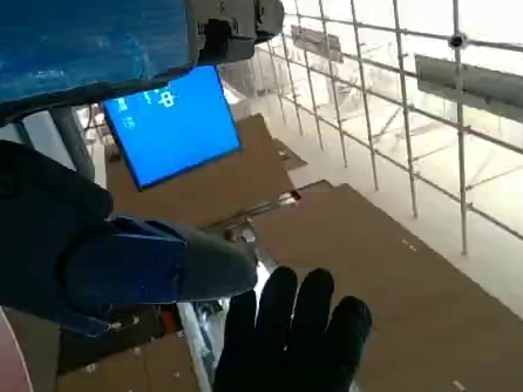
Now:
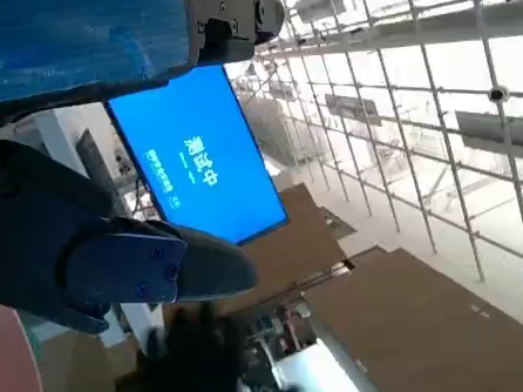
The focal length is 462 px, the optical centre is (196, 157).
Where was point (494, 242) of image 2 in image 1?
[431, 183]
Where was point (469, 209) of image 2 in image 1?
[414, 151]
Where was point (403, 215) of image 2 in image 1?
[352, 152]
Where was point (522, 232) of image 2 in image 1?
[457, 176]
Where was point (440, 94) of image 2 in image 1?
[403, 36]
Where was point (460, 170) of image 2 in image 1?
[411, 113]
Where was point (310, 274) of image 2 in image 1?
[258, 202]
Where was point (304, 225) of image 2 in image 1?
[257, 156]
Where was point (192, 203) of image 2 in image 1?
[147, 125]
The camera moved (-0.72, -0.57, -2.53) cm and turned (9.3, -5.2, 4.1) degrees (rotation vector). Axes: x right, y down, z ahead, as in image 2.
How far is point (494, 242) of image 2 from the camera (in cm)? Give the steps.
Match in image 1: (431, 183)
Lens distortion: small
Without the rotation = (431, 183) rotated by (-9.3, 5.2, -4.1) degrees = (496, 243)
Parallax in x = 496 - 494 = 2 px, too small to triangulate
Estimated depth: about 340.6 cm
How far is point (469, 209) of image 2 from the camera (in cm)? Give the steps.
Match in image 1: (414, 151)
Lens distortion: small
Without the rotation = (414, 151) rotated by (-9.3, 5.2, -4.1) degrees = (472, 210)
Parallax in x = 472 - 469 = 3 px, too small to triangulate
Estimated depth: about 369.0 cm
